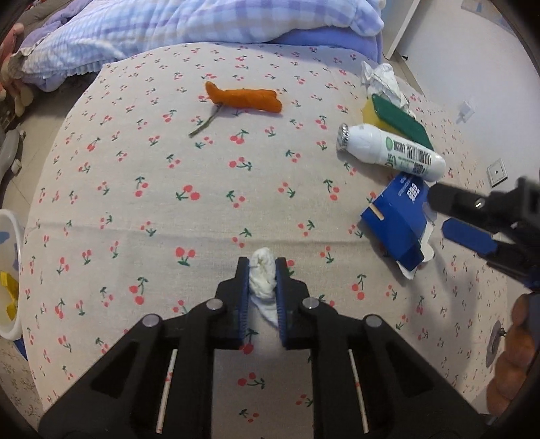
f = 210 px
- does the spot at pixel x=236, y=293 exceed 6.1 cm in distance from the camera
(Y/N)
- Y.
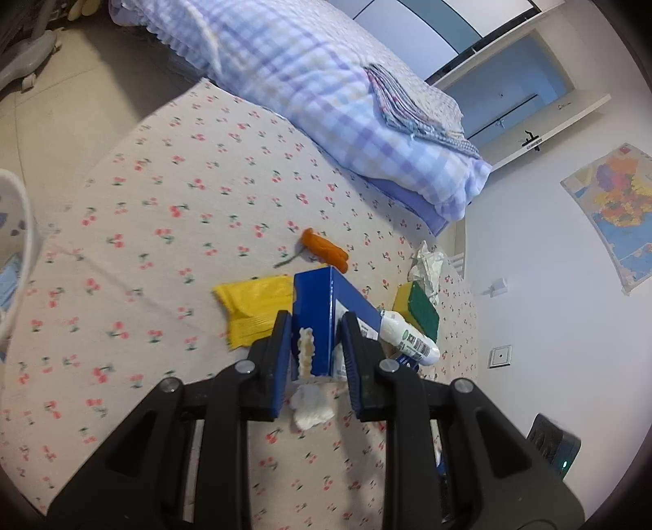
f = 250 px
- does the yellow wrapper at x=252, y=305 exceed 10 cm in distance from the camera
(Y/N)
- Y.
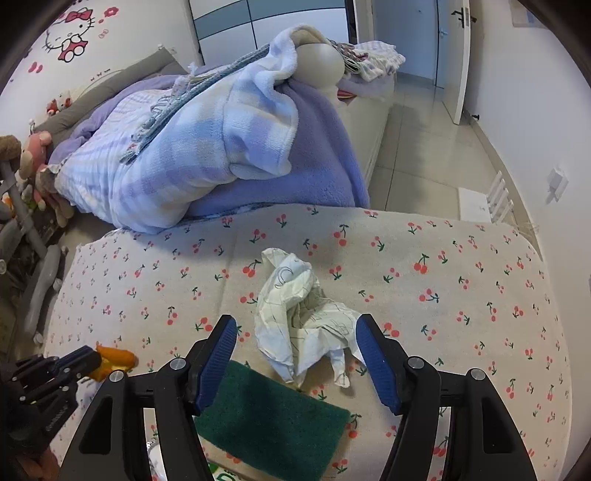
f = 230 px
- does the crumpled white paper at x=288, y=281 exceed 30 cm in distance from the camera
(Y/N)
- N.
